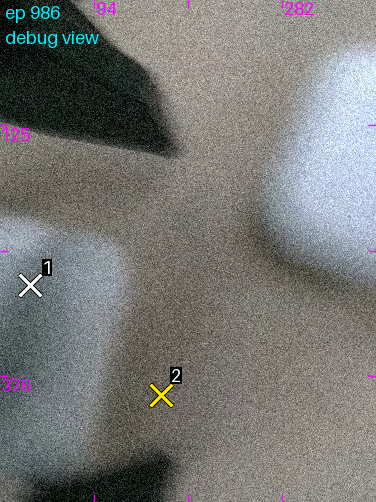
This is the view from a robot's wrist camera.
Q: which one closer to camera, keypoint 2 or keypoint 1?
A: keypoint 1
